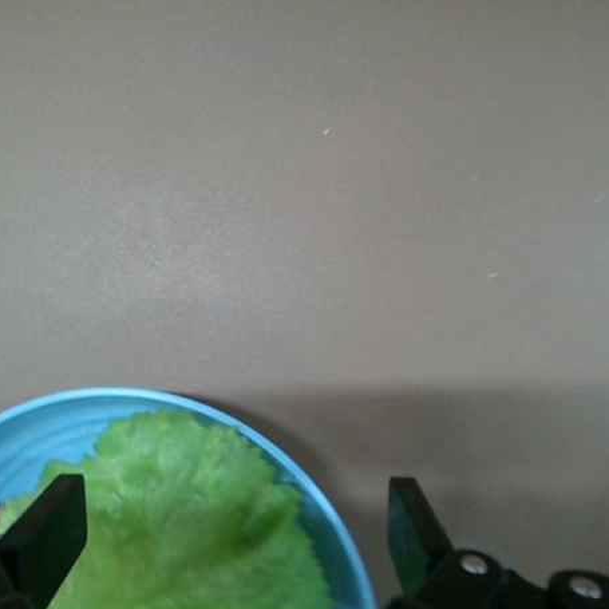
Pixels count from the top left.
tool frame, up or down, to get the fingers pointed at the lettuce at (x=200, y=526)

It's down in the gripper's frame.

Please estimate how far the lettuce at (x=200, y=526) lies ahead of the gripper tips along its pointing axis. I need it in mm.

18 mm forward.

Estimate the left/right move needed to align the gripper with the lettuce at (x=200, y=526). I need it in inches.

Looks like 0.6 in left.

